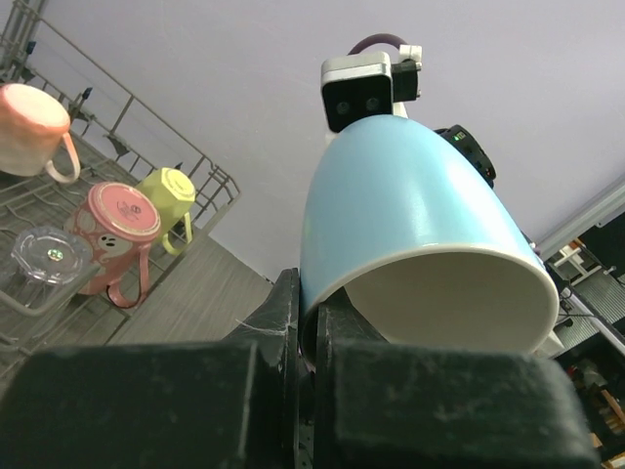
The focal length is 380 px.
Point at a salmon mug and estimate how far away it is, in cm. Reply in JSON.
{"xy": [33, 119], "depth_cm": 46.6}
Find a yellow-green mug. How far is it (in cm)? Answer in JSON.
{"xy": [168, 188], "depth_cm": 52.4}
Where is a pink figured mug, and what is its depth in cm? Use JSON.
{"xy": [118, 222], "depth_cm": 41.0}
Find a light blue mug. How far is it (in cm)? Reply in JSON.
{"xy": [406, 229], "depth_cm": 10.7}
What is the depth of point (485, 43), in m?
0.64
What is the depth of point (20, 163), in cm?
49.2
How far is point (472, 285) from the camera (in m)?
0.15
